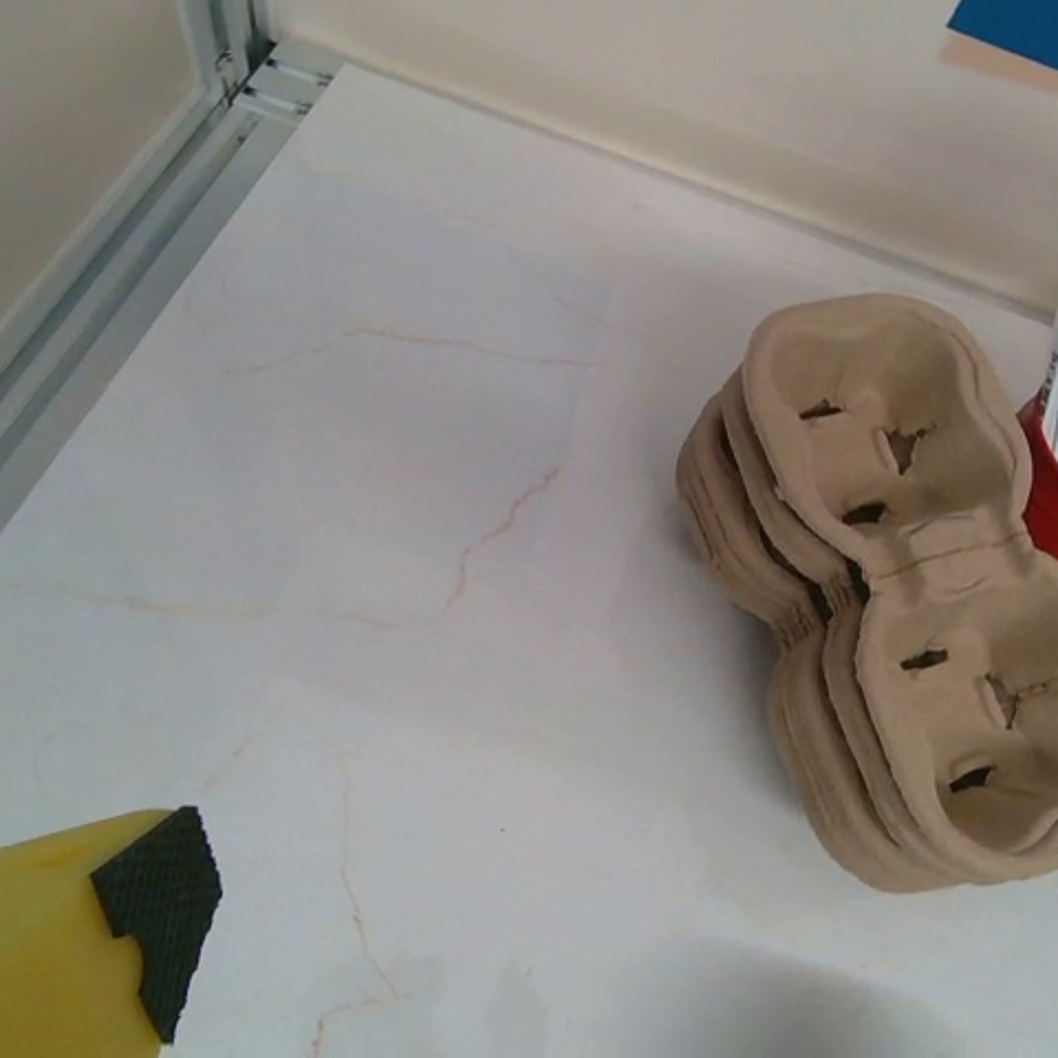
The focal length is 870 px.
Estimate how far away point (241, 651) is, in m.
0.349
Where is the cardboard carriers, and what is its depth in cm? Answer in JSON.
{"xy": [918, 598], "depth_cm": 30.3}
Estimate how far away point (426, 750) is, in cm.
34.7
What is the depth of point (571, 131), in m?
0.544
